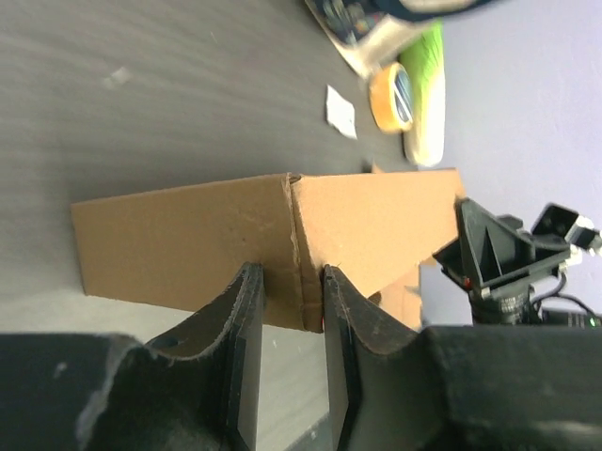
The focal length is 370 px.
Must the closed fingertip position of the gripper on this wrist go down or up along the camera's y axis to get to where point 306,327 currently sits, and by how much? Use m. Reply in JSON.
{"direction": "down", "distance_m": 0.019}

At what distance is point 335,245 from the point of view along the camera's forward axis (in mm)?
147

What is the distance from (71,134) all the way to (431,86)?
62.1cm

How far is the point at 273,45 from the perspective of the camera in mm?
393

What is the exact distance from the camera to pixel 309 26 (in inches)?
17.69

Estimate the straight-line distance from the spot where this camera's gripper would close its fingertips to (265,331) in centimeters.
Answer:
25.3

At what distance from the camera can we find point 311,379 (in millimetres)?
455

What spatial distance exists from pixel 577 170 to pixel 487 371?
32.54 inches

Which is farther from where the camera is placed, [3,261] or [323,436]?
[323,436]

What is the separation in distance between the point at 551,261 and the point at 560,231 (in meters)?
0.069

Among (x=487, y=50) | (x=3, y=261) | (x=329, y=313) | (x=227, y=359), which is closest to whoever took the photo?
(x=227, y=359)

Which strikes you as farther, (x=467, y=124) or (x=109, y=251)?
(x=467, y=124)

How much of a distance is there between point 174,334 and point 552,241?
0.374 meters

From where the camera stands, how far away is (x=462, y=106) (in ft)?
2.585

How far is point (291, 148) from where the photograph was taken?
42.0 cm

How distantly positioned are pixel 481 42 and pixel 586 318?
62.8 cm

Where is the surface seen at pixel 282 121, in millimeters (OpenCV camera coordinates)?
(-21, -117, 407)

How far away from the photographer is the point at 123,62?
25.9 centimetres

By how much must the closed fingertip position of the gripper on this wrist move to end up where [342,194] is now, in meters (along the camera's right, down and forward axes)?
(0.021, -0.032, 0.008)

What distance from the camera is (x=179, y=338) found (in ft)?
0.247

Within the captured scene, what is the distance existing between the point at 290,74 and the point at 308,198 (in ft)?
1.071

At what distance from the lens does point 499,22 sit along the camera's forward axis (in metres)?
0.740

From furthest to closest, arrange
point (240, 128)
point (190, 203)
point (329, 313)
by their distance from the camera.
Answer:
point (240, 128) > point (190, 203) > point (329, 313)

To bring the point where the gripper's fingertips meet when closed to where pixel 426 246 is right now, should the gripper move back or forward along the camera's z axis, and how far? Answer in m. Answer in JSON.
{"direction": "forward", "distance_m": 0.095}

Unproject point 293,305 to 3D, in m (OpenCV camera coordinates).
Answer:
(-0.003, 0.029, 0.136)

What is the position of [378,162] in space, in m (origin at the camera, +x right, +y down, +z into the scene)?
(0.128, -0.109, 0.615)

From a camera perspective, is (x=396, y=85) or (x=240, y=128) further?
(x=396, y=85)
